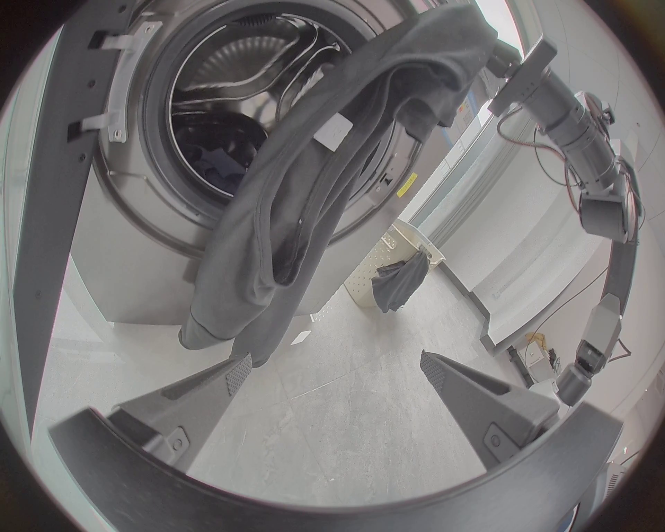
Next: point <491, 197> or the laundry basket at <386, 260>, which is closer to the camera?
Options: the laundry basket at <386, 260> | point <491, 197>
the laundry basket at <386, 260>
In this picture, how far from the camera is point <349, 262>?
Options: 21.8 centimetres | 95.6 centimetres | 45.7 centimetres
45.7 centimetres
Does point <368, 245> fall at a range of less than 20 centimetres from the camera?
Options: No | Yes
No
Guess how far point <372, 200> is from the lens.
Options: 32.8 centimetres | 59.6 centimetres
32.8 centimetres
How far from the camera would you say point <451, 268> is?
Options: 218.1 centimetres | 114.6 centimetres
218.1 centimetres
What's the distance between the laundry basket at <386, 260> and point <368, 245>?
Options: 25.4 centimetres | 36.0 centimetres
25.4 centimetres
